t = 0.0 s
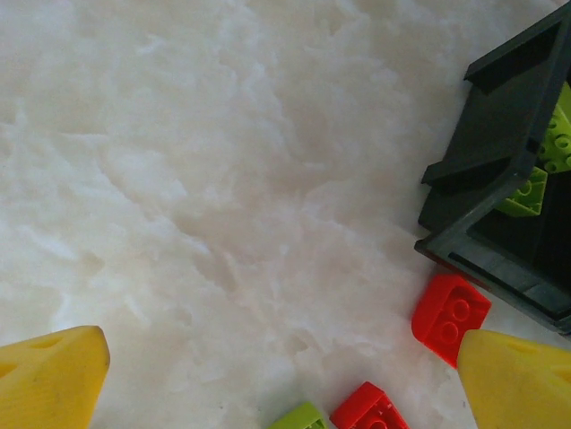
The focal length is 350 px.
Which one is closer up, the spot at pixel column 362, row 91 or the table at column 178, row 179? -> The table at column 178, row 179
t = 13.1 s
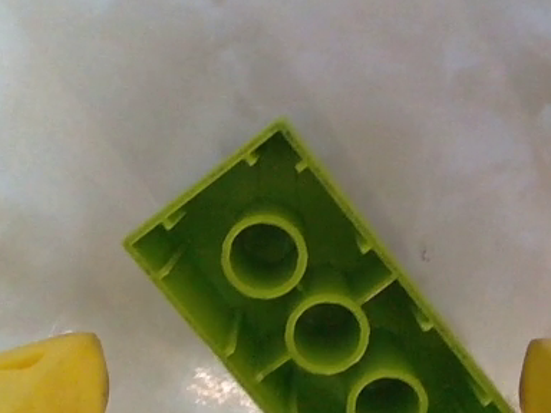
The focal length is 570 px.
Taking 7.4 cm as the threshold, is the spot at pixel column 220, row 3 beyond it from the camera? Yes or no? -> Yes
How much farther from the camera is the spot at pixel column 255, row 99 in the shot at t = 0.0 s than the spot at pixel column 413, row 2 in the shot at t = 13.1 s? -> 11.5 cm
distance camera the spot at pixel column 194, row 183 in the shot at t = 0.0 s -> 20.0 cm
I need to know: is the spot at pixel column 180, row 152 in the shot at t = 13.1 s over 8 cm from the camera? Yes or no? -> Yes
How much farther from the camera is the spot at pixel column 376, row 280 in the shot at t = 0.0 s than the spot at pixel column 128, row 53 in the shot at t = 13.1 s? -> 12.0 cm
